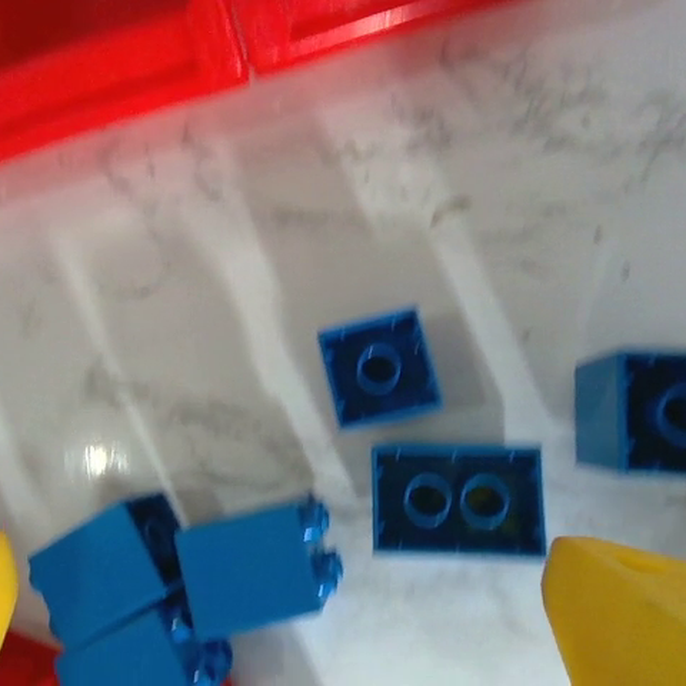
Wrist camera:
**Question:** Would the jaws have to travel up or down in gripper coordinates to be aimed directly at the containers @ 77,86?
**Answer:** Up

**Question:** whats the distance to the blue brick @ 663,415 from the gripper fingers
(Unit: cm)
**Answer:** 10.8 centimeters

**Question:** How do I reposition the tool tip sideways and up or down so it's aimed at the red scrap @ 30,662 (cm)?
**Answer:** Left: 8.7 centimeters, down: 10.9 centimeters

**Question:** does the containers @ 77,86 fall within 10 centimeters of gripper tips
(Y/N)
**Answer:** N

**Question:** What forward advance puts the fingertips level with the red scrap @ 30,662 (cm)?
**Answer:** 6.0 centimeters

